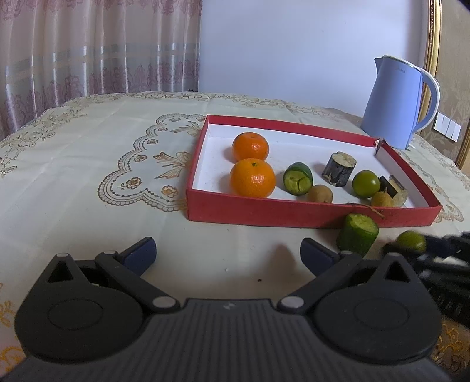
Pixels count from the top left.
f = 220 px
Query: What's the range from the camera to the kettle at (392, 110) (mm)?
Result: About 409 mm.
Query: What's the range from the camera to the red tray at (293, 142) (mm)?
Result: About 332 mm.
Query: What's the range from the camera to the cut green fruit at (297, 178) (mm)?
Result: About 218 mm.
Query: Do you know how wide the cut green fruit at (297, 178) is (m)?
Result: About 0.031 m.
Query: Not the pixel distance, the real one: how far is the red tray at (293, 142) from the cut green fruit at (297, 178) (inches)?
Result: About 5.3 in.
